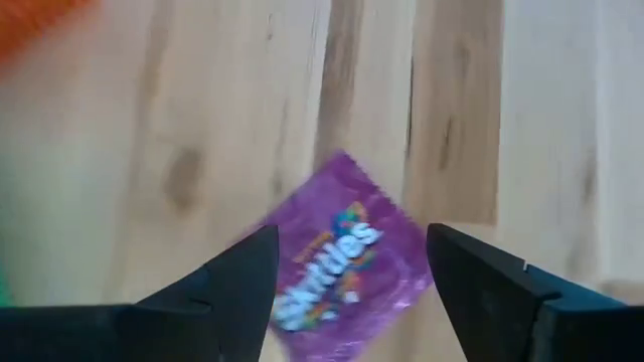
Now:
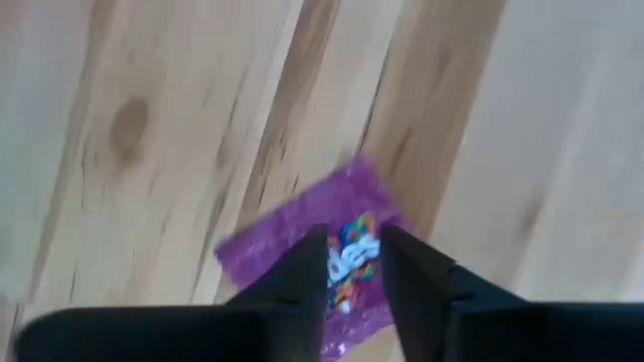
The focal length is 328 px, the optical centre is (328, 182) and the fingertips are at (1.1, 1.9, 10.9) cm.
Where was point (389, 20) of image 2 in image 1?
[406, 35]
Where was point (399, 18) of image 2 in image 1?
[414, 27]
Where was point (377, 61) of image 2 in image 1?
[405, 74]
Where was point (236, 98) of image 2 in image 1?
[283, 132]
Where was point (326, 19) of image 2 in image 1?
[351, 46]
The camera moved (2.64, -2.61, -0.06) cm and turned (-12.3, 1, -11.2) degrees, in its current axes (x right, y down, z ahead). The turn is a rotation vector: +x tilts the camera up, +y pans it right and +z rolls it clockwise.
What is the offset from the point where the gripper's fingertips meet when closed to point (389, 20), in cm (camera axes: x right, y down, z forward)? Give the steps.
Match in image 1: (406, 35)
Lens distortion: small
Without the rotation = (406, 35) rotated by (12.3, -1, 11.2) degrees = (447, -38)
Parallax in x = 447 - 389 = 58 px
Pixels from centre = 447 - 328 = 119 px
Depth = (focal length · move right - pixels from centre · move ahead) / parallax = (328 · 2.64 - 119 · (-0.06)) / 58 = (865.92 - (-7.14)) / 58 = 873.06 / 58 = 15.1 cm
Right of the camera = (x - centre x) · depth / focal length = (389 - 328) · 15.1 / 328 = 2.8 cm
Down from the camera = (y - centre y) · depth / focal length = (20 - 182) · 15.1 / 328 = -7.5 cm
From the fingertips = (right, down, depth) - fingertips = (2.8, -7.5, 15.1) - (1.1, 1.9, 10.9) = (1.7, -9.4, 4.2) cm
Between the fingers? no
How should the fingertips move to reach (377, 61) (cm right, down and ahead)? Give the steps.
Match in image 1: (405, 74)
Lens distortion: small
Without the rotation = (405, 74) rotated by (12.3, -1, 11.2) degrees = (435, 9)
Parallax in x = 435 - 377 = 58 px
Pixels from centre = 435 - 328 = 107 px
Depth = (focal length · move right - pixels from centre · move ahead) / parallax = (328 · 2.64 - 107 · (-0.06)) / 58 = (865.92 - (-6.42)) / 58 = 872.34 / 58 = 15.0 cm
Right of the camera = (x - centre x) · depth / focal length = (377 - 328) · 15.0 / 328 = 2.2 cm
Down from the camera = (y - centre y) · depth / focal length = (61 - 182) · 15.0 / 328 = -5.5 cm
From the fingertips = (right, down, depth) - fingertips = (2.2, -5.5, 15.0) - (1.1, 1.9, 10.9) = (1.1, -7.4, 4.1) cm
Between the fingers? no
